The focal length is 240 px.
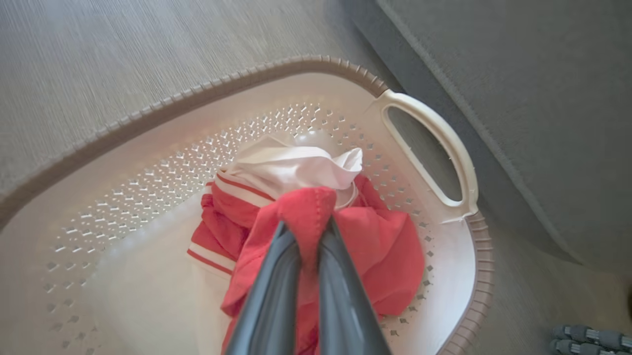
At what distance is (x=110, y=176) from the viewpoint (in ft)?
0.486

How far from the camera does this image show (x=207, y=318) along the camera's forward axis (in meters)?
0.204

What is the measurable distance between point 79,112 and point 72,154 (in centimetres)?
22.0

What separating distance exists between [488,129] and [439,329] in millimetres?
195

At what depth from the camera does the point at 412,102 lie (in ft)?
0.573

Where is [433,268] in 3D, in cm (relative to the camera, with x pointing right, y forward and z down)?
(10.2, 20.4, 8.4)

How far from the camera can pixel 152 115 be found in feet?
0.462

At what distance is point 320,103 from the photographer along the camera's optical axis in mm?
215

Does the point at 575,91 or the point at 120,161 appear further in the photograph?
the point at 575,91

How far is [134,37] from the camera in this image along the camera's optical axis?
0.315 meters

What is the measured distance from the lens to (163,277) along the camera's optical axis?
0.664 feet

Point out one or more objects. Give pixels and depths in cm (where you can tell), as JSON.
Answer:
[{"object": "basket", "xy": [197, 93], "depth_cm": 15.0}, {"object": "red clothing", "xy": [385, 257]}, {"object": "seat", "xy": [518, 99], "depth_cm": 20.8}]

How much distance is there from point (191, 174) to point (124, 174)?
0.046 metres

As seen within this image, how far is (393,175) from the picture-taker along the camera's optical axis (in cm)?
22.2

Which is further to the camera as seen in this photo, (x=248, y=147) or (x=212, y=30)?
(x=212, y=30)

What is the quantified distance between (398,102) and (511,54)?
0.373ft

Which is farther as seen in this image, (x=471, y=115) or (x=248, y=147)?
(x=471, y=115)

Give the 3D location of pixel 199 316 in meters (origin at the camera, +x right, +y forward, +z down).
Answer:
(-0.098, 0.203, 0.126)
